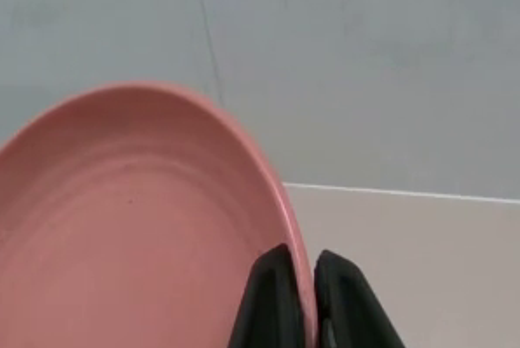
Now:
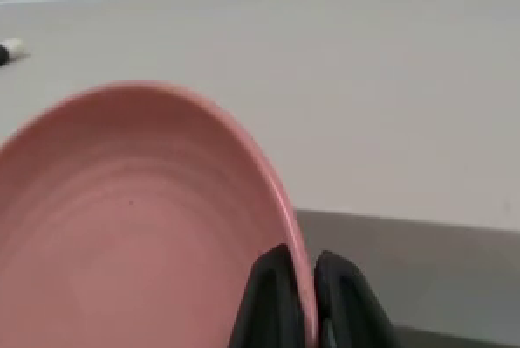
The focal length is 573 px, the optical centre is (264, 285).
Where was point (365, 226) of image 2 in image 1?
out of view
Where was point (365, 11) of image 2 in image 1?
[401, 270]
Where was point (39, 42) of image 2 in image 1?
hidden
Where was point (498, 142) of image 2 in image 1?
out of view
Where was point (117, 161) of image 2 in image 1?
moved
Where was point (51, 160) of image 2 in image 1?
moved
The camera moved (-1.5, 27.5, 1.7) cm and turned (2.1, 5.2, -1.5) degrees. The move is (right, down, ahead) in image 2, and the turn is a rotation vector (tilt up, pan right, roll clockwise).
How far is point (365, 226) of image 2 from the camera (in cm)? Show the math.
In image 1: out of view, so can't triangulate
Depth: about 21.0 cm
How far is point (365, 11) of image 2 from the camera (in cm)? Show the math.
In image 1: (401, 270)
Lens distortion: small
Without the rotation = (401, 270) rotated by (-2.1, -5.2, 1.5) degrees = (347, 294)
Disparity in y = 294 - 11 = 283 px
Pixels from centre = 294 - 285 = 9 px
Depth = (focal length * move down - pixels from centre * move ahead) / disparity = (573 * 27.5 - 9 * 1.7) / 283 = (15757.5 - 15.3) / 283 = 15742.2 / 283 = 55.6 cm
